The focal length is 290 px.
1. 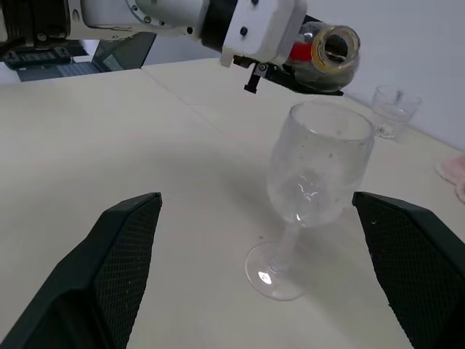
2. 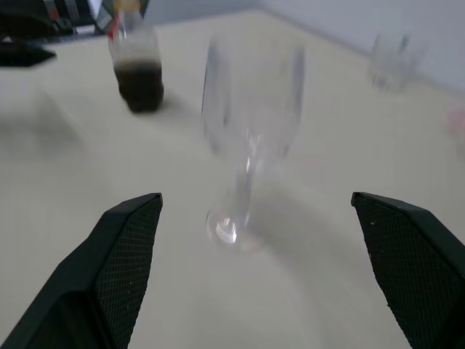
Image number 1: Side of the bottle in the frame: right.
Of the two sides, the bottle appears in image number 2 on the left.
